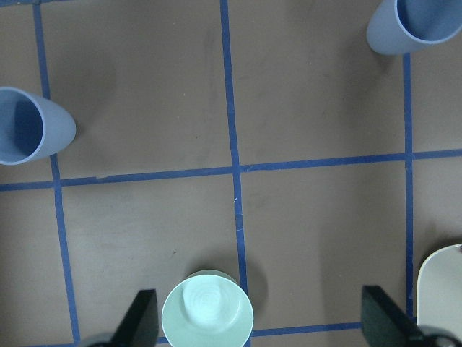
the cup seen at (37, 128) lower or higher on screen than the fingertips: Higher.
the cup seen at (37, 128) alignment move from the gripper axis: 27 centimeters to the left, 9 centimeters up.
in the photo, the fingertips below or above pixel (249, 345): Above.
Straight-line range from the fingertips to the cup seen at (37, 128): 41 centimeters.
